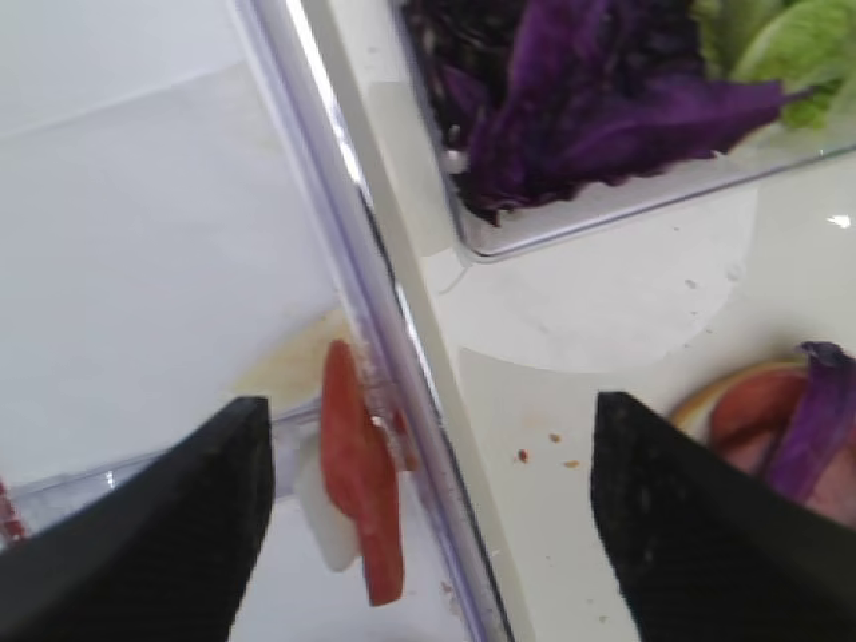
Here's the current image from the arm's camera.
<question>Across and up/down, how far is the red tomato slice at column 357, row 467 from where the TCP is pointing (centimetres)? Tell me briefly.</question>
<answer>Shift it 2.4 cm to the left and 6.2 cm down.</answer>
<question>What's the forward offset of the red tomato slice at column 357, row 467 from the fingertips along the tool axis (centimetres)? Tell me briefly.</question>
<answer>7.6 cm forward.</answer>
